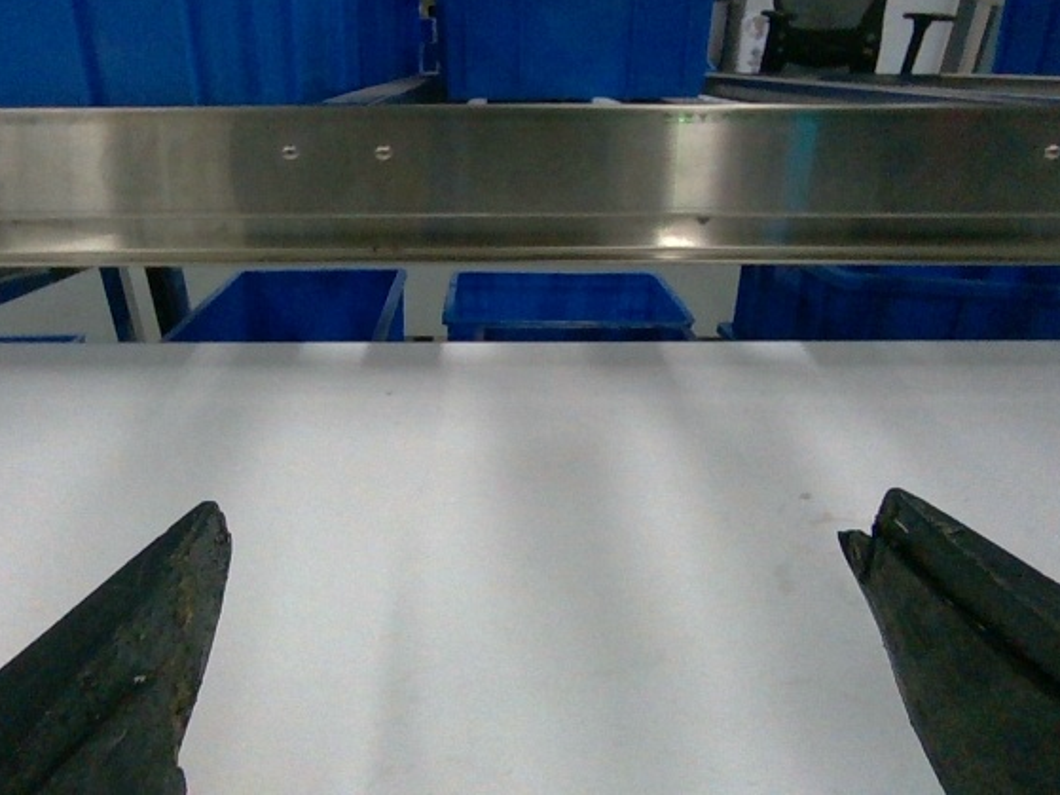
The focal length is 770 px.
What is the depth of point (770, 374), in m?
0.539
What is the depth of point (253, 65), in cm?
48.4
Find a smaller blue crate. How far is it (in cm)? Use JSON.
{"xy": [228, 319], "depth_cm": 142.2}
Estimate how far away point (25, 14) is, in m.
0.447
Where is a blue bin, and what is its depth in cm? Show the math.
Location: (545, 21)
Edges: (439, 32), (711, 8)
Apparent size = sqrt((711 - 439)**2 + (32 - 8)**2) = 273 px
Actual size ~ 32.1 cm
Distance from the camera = focal length * actual size / apparent size = 770 * 32.1 / 273 = 90.5 cm
